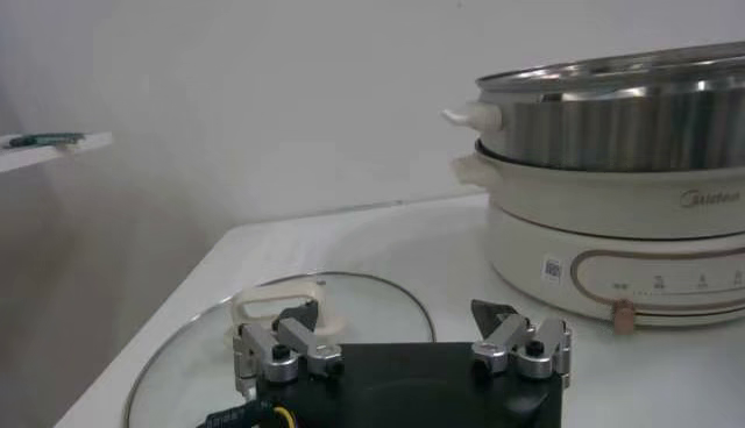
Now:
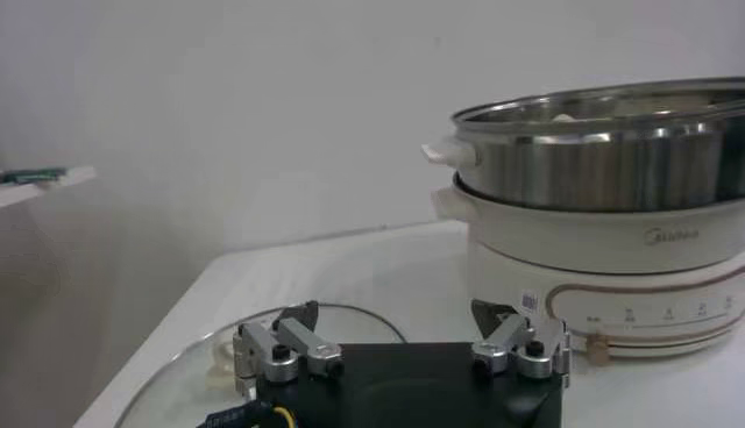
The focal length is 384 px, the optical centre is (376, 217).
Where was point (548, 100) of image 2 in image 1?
[577, 68]
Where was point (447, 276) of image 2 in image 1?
[465, 248]
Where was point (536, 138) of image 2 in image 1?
[565, 95]
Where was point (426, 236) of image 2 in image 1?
[443, 210]
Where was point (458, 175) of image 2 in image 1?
[480, 141]
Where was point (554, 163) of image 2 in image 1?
[584, 121]
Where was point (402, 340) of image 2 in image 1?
[421, 310]
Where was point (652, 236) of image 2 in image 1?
[688, 198]
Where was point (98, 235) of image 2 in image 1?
[116, 205]
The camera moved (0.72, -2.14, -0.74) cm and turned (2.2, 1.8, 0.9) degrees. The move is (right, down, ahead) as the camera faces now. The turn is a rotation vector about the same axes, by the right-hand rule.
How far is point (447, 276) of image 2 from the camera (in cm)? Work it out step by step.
Match in image 1: (465, 248)
Lens distortion: small
With the camera's turn undone = (465, 248) rotated by (-2.2, -1.8, -0.9) degrees = (453, 261)
Parallax in y = 261 - 276 = -15 px
Pixels from centre = 261 - 217 = 44 px
Depth = (focal length · move down - pixels from centre · move ahead) / parallax = (384 · (-2.14) - 44 · (-0.74)) / (-15) = (-821.76 - (-32.56)) / (-15) = -789.2 / (-15) = 52.6 cm
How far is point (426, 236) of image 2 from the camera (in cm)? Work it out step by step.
Match in image 1: (443, 210)
Lens distortion: small
With the camera's turn undone = (443, 210) rotated by (-2.2, -1.8, -0.9) degrees = (431, 224)
Parallax in y = 224 - 236 = -12 px
Pixels from centre = 224 - 217 = 7 px
Depth = (focal length · move down - pixels from centre · move ahead) / parallax = (384 · (-2.14) - 7 · (-0.74)) / (-12) = (-821.76 - (-5.18)) / (-12) = -816.58 / (-12) = 68.0 cm
